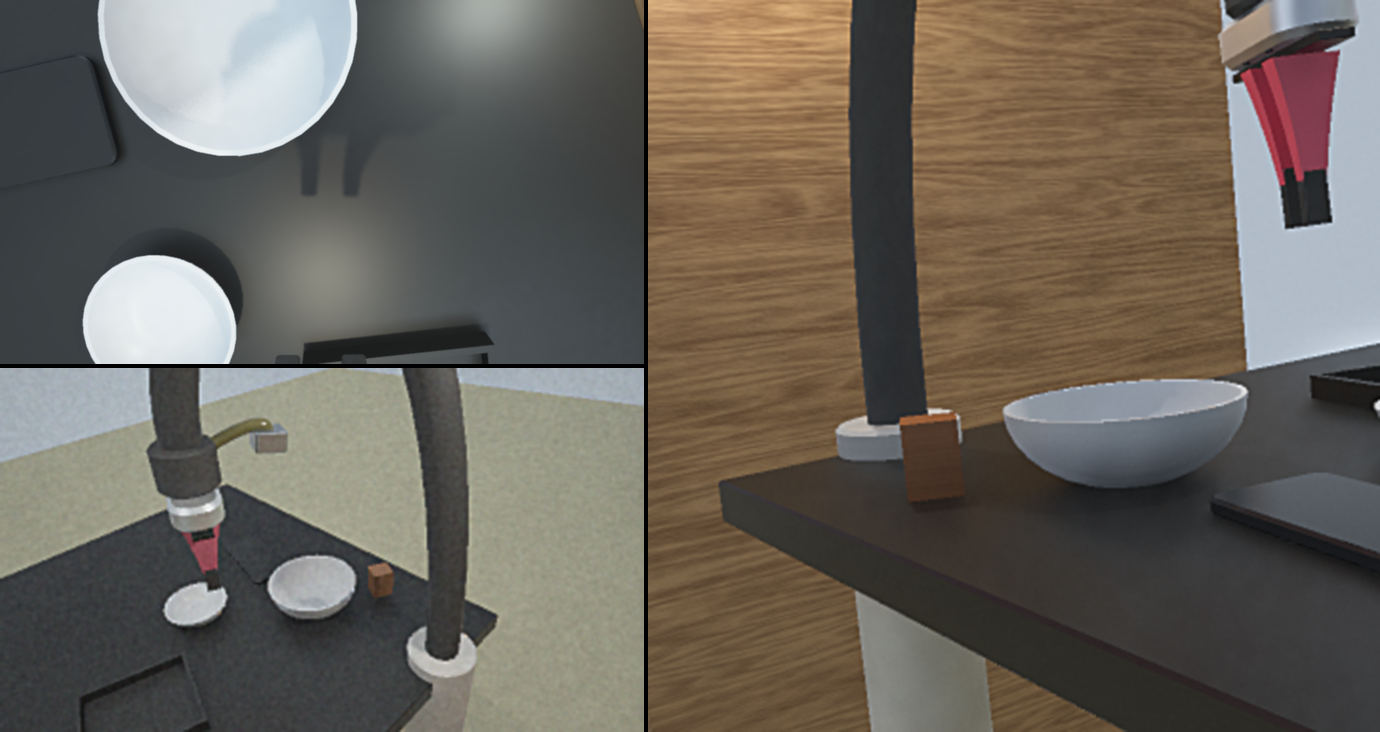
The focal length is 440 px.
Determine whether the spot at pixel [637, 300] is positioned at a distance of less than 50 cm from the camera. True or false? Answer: true
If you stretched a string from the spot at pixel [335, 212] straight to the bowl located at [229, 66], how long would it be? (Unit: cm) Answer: 11.5 cm
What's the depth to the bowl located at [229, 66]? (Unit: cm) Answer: 27.7 cm
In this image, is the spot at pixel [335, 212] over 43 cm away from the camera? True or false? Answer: false
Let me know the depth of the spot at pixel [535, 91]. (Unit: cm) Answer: 27.8 cm
